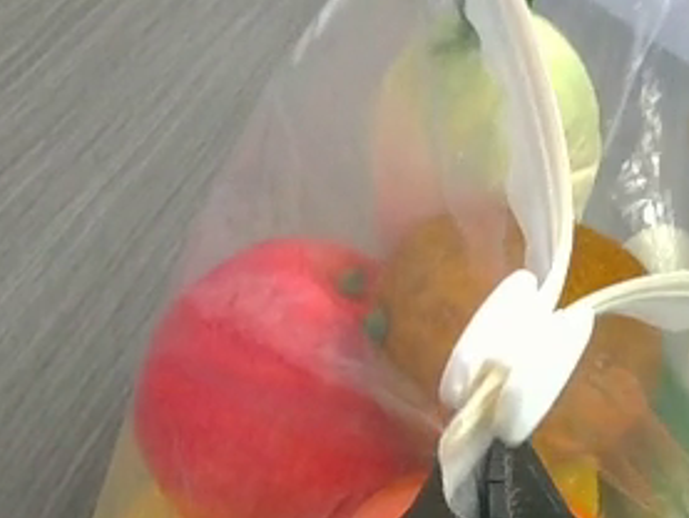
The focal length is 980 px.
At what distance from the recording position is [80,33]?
0.478m

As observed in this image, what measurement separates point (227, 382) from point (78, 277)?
0.185 metres

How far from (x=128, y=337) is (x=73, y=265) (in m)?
0.037

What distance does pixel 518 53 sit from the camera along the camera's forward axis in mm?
146

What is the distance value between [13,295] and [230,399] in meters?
0.183

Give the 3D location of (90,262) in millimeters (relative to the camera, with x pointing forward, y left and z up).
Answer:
(398, 96, -2)

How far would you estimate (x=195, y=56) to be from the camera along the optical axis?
49.7 centimetres

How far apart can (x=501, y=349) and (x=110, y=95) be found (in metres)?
0.363

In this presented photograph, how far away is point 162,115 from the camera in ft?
1.518

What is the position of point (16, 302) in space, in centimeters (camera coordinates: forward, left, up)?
(37.6, 11.6, -1.7)

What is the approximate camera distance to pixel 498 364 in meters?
0.128

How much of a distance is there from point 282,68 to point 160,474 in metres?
0.306

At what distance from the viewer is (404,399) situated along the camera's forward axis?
194 millimetres

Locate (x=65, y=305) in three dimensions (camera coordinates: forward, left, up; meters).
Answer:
(0.382, 0.101, -0.018)

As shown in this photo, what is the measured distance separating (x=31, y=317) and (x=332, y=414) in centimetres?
20.1

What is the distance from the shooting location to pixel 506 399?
0.128m

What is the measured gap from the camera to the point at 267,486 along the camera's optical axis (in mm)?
212

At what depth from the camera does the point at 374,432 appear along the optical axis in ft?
0.650
